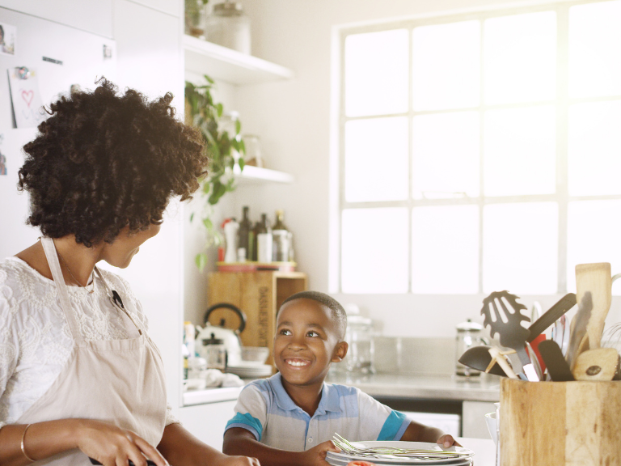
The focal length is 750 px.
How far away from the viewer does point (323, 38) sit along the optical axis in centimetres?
376

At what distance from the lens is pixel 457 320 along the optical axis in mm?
3416

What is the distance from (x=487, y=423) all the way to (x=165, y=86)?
194cm

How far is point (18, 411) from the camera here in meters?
1.08

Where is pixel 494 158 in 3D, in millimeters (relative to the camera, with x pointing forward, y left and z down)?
(3527, -857, -345)

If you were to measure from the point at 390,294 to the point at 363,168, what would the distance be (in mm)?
673

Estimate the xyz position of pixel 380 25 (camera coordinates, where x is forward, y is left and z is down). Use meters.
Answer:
(3.74, -0.35, -1.03)

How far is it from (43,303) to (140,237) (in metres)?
0.21

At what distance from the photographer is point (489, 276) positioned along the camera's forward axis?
3.50 metres

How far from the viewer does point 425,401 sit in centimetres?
287

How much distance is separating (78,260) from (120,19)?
60.1 inches

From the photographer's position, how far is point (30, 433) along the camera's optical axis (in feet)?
3.27

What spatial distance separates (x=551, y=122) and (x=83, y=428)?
2.92 metres

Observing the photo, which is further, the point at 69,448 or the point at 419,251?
the point at 419,251

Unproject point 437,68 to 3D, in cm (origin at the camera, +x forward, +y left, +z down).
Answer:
(364, -61, -80)

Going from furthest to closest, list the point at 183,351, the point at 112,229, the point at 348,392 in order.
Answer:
the point at 183,351 > the point at 348,392 > the point at 112,229

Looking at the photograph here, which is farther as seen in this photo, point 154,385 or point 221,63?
point 221,63

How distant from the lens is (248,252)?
3673 mm

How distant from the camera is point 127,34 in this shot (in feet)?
8.34

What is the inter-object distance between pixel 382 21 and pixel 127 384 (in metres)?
2.87

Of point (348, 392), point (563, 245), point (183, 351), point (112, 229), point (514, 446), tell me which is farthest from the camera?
point (563, 245)

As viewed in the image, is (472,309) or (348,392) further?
(472,309)

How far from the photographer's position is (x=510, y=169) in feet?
11.5
